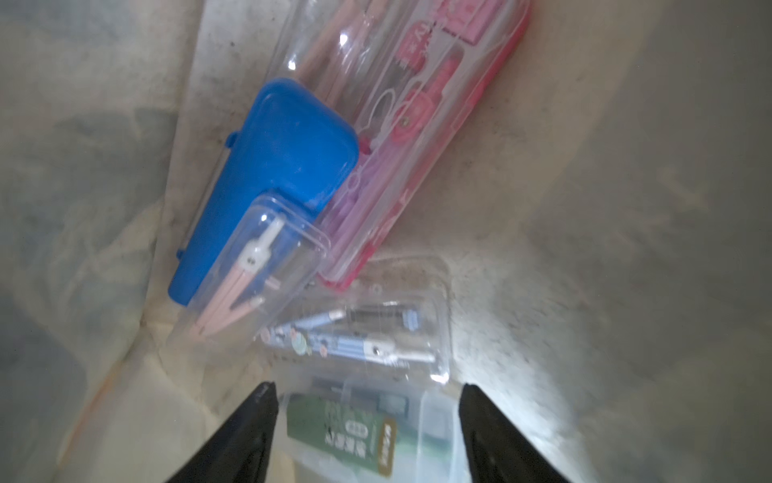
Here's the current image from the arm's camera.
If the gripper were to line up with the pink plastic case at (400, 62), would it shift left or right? right
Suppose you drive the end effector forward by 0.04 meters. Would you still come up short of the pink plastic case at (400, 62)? yep
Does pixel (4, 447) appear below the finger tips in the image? yep
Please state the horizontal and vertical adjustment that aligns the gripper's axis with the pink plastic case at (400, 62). 0.010 meters to the right, then 0.101 meters up
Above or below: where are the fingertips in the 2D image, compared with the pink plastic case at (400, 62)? below
